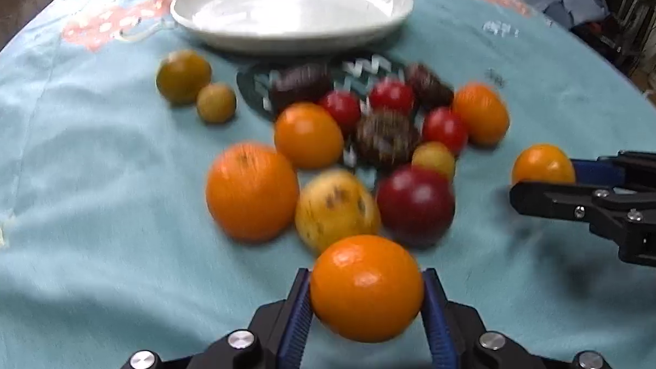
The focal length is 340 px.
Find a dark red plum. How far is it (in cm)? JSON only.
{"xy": [415, 199], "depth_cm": 15.1}
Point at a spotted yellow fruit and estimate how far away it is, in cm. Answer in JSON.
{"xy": [335, 209], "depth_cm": 14.0}
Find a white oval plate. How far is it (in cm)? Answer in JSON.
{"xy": [292, 7], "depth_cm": 33.3}
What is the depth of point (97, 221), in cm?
14.5
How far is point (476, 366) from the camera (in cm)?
6.9
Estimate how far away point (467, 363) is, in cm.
6.9
